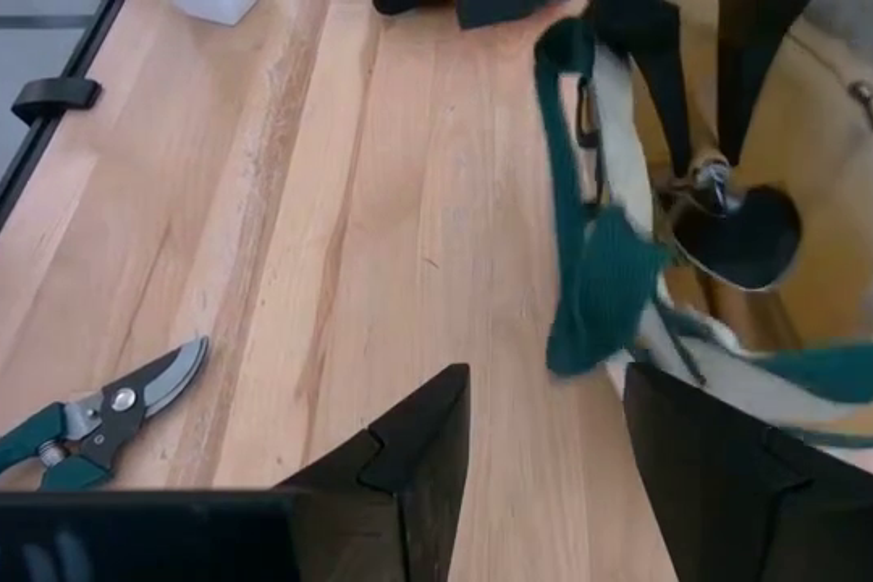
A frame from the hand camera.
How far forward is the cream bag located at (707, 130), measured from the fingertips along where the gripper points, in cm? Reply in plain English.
Counting only the direction the gripper points, the cream bag located at (707, 130) is ahead of the jaw tips by 14.0cm.
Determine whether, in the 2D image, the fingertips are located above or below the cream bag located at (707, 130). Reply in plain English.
The fingertips appear below the cream bag located at (707, 130) in the 2D image.
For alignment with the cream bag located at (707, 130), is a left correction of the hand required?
no
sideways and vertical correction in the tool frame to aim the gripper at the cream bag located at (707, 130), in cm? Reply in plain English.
To line the gripper up with the cream bag located at (707, 130) in its own frame, it should move 8.0cm to the right and 4.3cm up.
